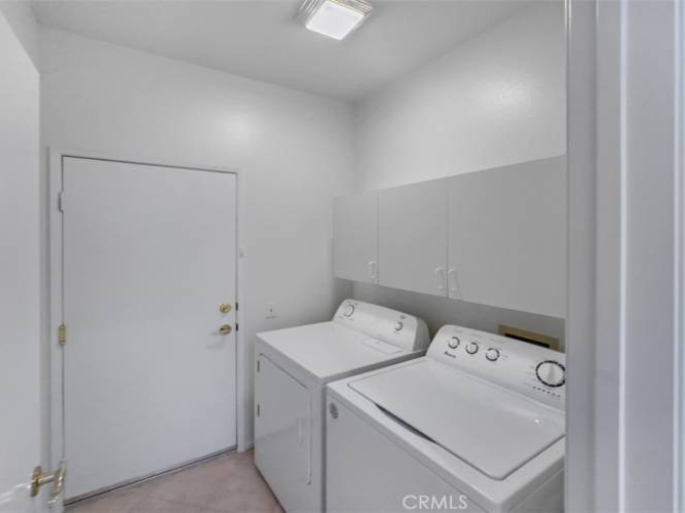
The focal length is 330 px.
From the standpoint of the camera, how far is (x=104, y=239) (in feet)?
6.61

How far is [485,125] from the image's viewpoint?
1911 millimetres

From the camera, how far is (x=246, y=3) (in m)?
1.69

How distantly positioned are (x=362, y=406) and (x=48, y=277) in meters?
1.86

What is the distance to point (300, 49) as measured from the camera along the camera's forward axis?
210 cm

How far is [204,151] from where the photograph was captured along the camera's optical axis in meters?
2.31

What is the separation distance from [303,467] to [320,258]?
1544 millimetres

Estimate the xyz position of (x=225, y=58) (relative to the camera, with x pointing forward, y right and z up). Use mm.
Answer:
(2199, -771, 1302)

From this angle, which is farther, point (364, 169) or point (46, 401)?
point (364, 169)

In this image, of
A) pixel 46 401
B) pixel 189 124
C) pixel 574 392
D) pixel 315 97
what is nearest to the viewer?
pixel 574 392

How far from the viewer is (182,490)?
2.06 meters

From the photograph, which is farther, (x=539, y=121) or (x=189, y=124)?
(x=189, y=124)

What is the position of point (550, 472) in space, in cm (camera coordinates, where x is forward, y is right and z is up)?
(102, 65, -67)

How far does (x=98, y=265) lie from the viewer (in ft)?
6.56

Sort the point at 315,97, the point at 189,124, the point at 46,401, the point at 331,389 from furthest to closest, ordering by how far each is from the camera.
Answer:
the point at 315,97 > the point at 189,124 > the point at 46,401 > the point at 331,389

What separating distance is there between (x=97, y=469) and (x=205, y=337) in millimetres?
932

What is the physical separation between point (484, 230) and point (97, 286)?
2.19 metres

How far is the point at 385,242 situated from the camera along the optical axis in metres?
2.07

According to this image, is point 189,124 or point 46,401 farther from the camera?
point 189,124

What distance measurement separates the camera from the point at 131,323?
2101mm

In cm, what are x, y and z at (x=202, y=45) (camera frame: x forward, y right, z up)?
(205, -86, 130)

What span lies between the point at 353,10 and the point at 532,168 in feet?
4.01

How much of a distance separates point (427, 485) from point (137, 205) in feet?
7.08
